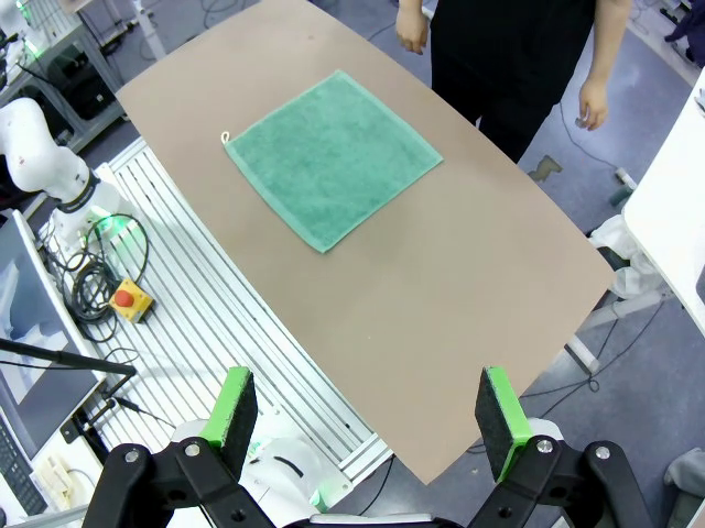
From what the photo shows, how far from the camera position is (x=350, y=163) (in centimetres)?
80.8

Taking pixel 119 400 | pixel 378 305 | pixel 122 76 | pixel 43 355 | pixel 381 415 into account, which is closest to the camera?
pixel 43 355

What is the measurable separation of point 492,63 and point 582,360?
1328 mm

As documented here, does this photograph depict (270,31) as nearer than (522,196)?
No

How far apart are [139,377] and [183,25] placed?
2.38 metres

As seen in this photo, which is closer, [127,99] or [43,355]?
[43,355]

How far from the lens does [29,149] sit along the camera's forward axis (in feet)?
1.76

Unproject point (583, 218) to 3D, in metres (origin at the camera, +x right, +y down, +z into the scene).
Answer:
(1.144, -0.271, 1.770)

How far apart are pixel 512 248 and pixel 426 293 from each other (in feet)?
0.68

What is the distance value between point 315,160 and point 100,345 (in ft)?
2.23

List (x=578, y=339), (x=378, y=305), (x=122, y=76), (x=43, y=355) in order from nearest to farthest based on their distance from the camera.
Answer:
1. (x=43, y=355)
2. (x=378, y=305)
3. (x=578, y=339)
4. (x=122, y=76)

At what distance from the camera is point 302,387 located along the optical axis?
813 millimetres

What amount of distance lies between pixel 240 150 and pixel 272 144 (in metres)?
0.07

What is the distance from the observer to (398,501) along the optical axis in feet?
4.63

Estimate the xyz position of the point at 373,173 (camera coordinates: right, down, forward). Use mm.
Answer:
(39, -203, 802)

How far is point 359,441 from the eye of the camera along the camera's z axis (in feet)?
2.58

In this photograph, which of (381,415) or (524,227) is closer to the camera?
(381,415)

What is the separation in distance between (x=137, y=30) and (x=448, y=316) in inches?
110.70

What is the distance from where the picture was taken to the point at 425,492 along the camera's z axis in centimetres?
142.4

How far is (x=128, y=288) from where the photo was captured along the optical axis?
80.5 centimetres

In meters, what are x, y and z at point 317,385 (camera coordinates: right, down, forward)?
(-0.078, 0.237, 0.813)

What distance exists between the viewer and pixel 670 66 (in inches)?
87.23

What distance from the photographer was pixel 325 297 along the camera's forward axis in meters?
0.73
